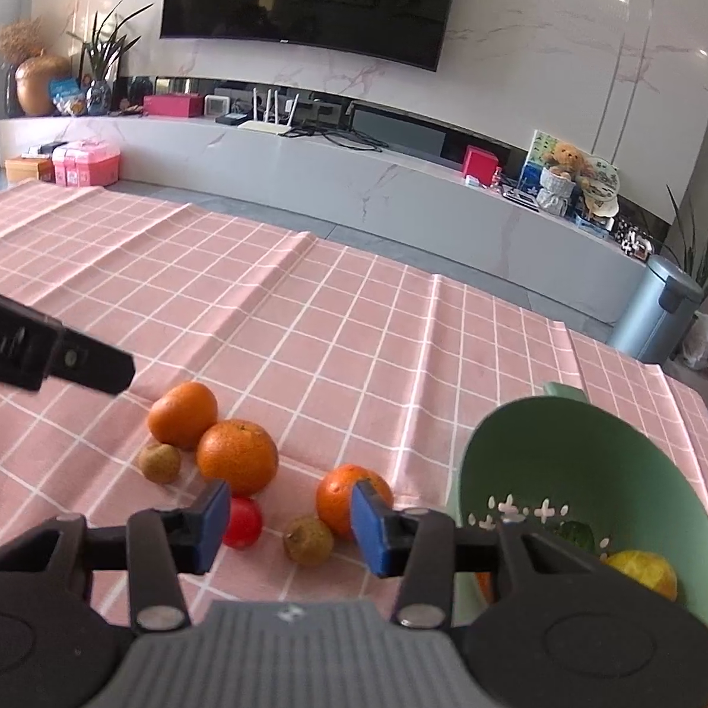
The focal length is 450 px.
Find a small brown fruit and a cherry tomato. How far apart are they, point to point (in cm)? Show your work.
Small brown fruit: pixel (158, 462), depth ≈ 24.0 cm
Cherry tomato: pixel (244, 529), depth ≈ 21.9 cm
Gap in the image plane ≈ 5.9 cm
Depth gap = 24.0 - 21.9 = 2.1 cm
Total distance = sqrt(gap in the image plane^2 + depth gap^2) = sqrt(5.9^2 + 2.1^2) = 6.3 cm
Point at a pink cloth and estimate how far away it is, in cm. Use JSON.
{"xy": [362, 358], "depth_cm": 36.9}
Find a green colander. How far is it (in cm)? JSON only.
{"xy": [553, 446], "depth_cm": 24.6}
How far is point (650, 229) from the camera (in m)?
1.360
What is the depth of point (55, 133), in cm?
177.1
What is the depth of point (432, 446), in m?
0.303
